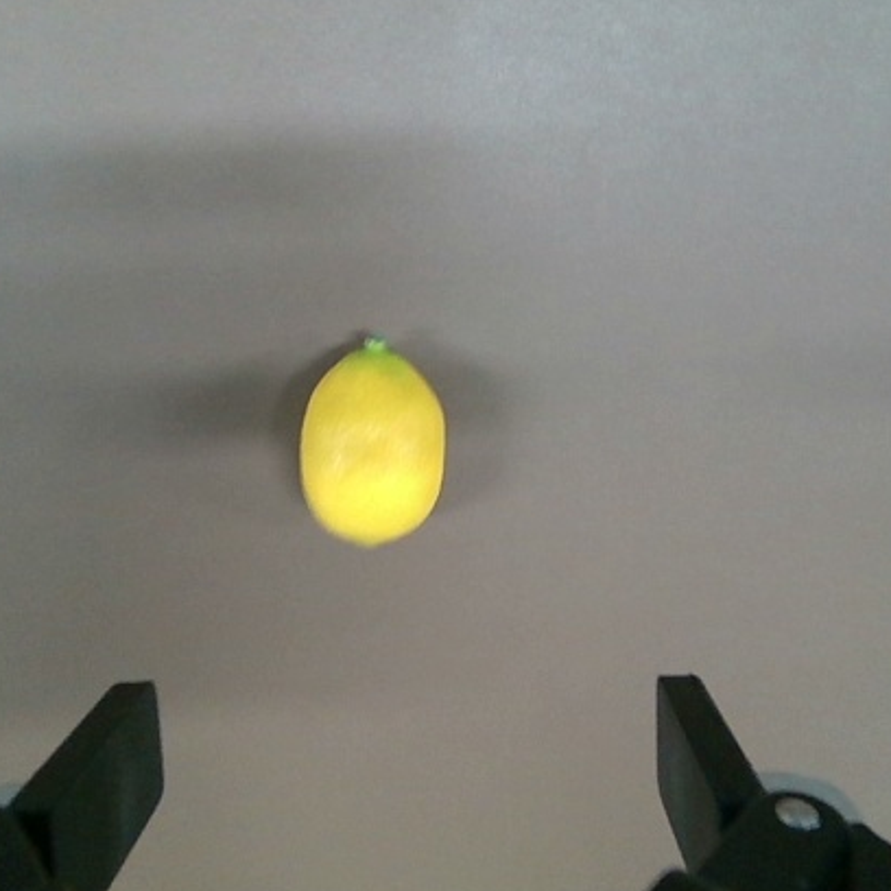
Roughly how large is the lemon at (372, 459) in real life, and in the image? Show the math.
Real size: about 8.5 cm
Edge pixels: (372, 339), (372, 544)
Size in pixels = 544 - 339 = 205 px
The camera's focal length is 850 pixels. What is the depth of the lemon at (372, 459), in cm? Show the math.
Distance from the camera = focal length * real size / size in pixels = 850 * 8.5 / 205 = 35.2 cm
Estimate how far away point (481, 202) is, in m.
0.36
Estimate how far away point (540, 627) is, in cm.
42.3
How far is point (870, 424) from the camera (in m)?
0.40
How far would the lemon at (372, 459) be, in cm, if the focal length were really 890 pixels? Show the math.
Distance from the camera = focal length * real size / size in pixels = 890 * 8.5 / 205 = 36.9 cm
